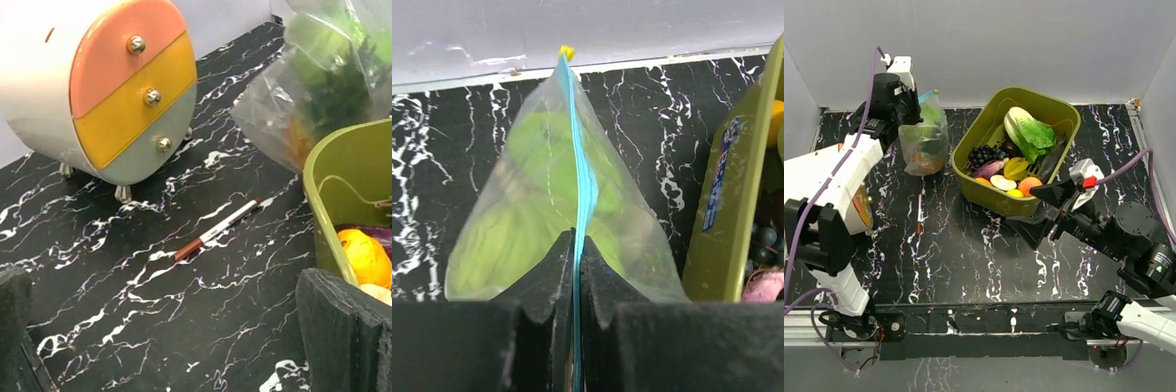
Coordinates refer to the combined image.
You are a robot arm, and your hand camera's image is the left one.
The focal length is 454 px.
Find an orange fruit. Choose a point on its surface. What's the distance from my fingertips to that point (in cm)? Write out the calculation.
Where the fingertips would meet: at (162, 277), depth ≈ 14.9 cm
Orange fruit: at (367, 260), depth ≈ 41.0 cm
Ahead = object depth − fingertip depth = 41.0 − 14.9 = 26.1 cm
Right of the fingertips ≈ 17.1 cm
Down from the fingertips ≈ 1.5 cm
Total distance = √(ahead² + right² + down²) = √(26.1² + 17.1² + 1.5²) = 31.2 cm
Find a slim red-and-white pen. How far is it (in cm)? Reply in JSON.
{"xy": [215, 229], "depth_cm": 59.0}
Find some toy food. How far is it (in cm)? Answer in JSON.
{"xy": [330, 74], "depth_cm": 44.9}
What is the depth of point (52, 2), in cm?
53.5
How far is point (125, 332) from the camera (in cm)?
52.2
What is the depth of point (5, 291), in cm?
12.5
